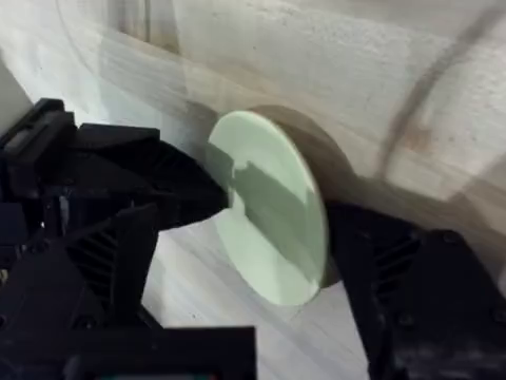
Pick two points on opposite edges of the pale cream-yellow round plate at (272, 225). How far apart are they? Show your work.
Physical size ≈ 10.9 cm
Opposite edges: (243, 111), (292, 304)
Size in pixels = sqrt((292 - 243)^2 + (304 - 111)^2) = 199 px
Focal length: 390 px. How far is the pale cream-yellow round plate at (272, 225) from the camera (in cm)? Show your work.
Distance = focal length * physical size / size in pixels = 390 * 10.9 / 199 = 21.4 cm
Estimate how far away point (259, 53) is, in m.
0.207
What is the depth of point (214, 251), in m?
0.300
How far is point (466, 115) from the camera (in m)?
0.146
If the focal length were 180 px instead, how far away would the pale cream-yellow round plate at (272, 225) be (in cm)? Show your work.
Distance = focal length * physical size / size in pixels = 180 * 10.9 / 199 = 9.9 cm
